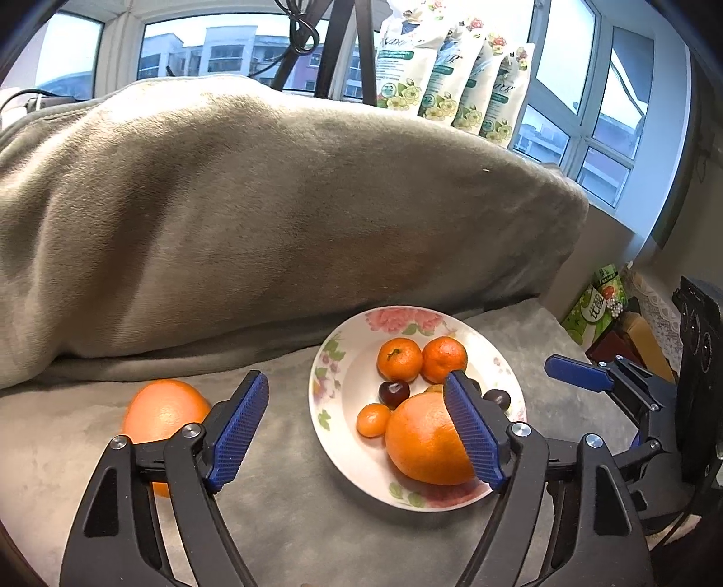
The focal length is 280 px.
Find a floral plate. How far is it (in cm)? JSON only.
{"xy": [345, 379], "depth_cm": 20.3}
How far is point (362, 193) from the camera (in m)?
0.16
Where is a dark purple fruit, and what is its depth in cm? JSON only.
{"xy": [392, 392], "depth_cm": 19.7}
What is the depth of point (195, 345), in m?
0.20
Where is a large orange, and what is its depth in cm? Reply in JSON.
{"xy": [425, 447], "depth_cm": 12.8}
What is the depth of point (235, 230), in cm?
13.8
